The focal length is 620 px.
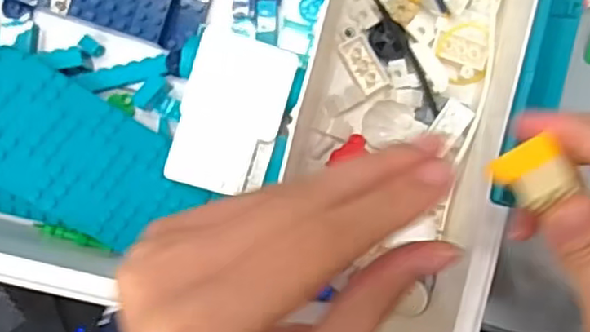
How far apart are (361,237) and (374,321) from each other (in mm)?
40

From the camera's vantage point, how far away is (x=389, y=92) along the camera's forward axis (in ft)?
1.15

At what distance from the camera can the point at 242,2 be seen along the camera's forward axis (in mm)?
363

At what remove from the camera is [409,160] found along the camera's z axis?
0.599 ft

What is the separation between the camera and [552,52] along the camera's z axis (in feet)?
0.98

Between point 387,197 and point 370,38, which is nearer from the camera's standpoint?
point 387,197

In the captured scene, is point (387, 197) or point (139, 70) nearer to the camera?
point (387, 197)

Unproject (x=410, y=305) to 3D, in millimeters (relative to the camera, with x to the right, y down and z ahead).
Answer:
(65, 78, 338)

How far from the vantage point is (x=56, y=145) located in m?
0.34

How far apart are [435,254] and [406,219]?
0.03 meters

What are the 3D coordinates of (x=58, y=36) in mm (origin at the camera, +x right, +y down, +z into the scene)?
(-126, -71, 382)

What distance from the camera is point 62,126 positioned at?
1.134 feet

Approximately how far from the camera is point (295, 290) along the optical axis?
0.17m

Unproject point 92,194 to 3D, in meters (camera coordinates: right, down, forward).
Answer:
(-0.098, 0.015, 0.338)

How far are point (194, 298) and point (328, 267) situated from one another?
3.5cm

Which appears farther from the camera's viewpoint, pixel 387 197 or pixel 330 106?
pixel 330 106

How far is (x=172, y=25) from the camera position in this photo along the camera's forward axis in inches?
14.16

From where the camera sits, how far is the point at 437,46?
0.35m

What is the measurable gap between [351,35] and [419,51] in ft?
0.13

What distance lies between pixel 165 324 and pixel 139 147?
0.20 meters
